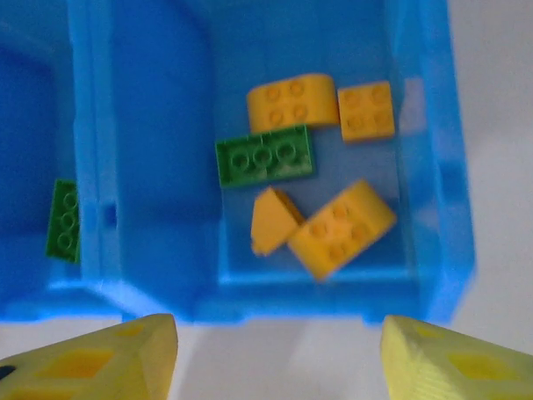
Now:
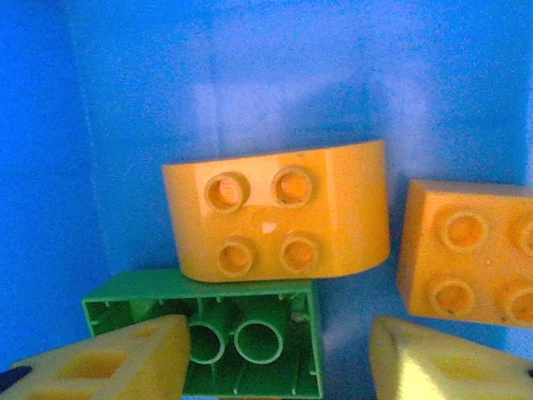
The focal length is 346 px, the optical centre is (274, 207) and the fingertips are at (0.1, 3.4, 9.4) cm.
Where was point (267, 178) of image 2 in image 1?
[286, 86]
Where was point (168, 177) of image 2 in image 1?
[249, 97]
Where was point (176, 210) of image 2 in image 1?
[252, 108]
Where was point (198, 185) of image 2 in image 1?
[261, 94]
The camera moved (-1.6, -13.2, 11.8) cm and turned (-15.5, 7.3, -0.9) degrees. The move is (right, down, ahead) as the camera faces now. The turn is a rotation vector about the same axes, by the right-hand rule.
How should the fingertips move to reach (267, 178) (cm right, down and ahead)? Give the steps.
In image 1: (286, 86)
Lens distortion: small
Without the rotation = (286, 86) rotated by (15.5, -7.3, 0.9) degrees = (243, -34)
Parallax in y = -34 − 178 = -212 px
Pixels from centre = -34 − 207 = -241 px
Depth = (focal length × move down − pixels from centre × move ahead) ÷ parallax = (346 × (-13.2) − (-241) × 11.8) ÷ (-212) = (-4567.2 − (-2843.8)) ÷ (-212) = -1723.4 ÷ (-212) = 8.1 cm
Right of the camera = (x − centre x) × depth ÷ focal length = (267 − 274) × 8.1 ÷ 346 = -0.2 cm
Down from the camera = (y − centre y) × depth ÷ focal length = (178 − 207) × 8.1 ÷ 346 = -0.7 cm
Offset = (right, down, depth) − fingertips = (-0.2, -0.7, 8.1) − (0.1, 3.4, 9.4) = (-0.3, -4.1, -1.3) cm
Between the fingers? no
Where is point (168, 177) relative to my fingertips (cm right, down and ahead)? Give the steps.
In image 1: (249, 97)
Lens distortion: small
Without the rotation = (249, 97) rotated by (15.5, -7.3, 0.9) degrees = (200, -23)
Parallax in y = -23 − 177 = -200 px
Pixels from centre = -23 − 207 = -230 px
Depth = (focal length × move down − pixels from centre × move ahead) ÷ parallax = (346 × (-13.2) − (-230) × 11.8) ÷ (-200) = (-4567.2 − (-2714)) ÷ (-200) = -1853.2 ÷ (-200) = 9.3 cm
Right of the camera = (x − centre x) × depth ÷ focal length = (168 − 274) × 9.3 ÷ 346 = -2.8 cm
Down from the camera = (y − centre y) × depth ÷ focal length = (177 − 207) × 9.3 ÷ 346 = -0.8 cm
Offset = (right, down, depth) − fingertips = (-2.8, -0.8, 9.3) − (0.1, 3.4, 9.4) = (-2.9, -4.2, -0.1) cm
Between the fingers? no
